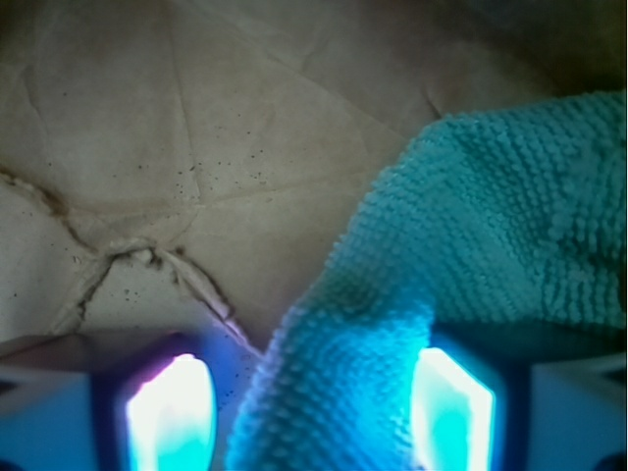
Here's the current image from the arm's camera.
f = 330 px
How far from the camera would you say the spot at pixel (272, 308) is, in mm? 73 millimetres from the camera.
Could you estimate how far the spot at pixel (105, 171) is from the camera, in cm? 7.1 centimetres from the camera.
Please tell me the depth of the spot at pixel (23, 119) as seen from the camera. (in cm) The spot at pixel (23, 119) sits about 6.7 centimetres away.
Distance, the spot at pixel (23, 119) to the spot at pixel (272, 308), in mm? Best guess: 71 millimetres.
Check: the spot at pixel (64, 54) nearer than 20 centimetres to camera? yep
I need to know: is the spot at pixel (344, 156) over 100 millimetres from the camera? nope
